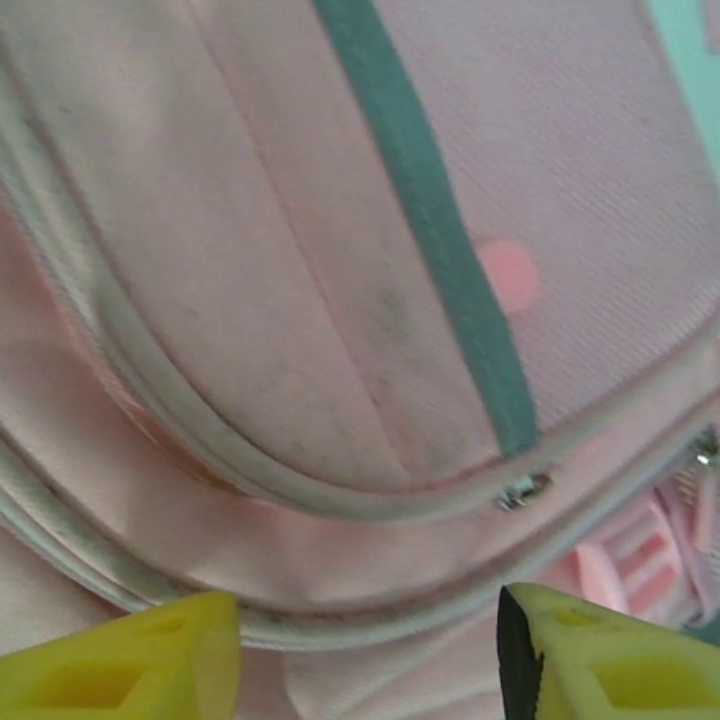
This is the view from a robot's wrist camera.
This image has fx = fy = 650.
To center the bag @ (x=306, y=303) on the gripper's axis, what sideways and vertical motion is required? 11 mm to the left, 36 mm up.
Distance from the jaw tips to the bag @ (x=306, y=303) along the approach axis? 35 mm.
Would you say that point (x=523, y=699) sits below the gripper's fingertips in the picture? Yes.
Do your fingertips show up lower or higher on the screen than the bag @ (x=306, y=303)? Lower.
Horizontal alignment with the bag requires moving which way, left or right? Left.
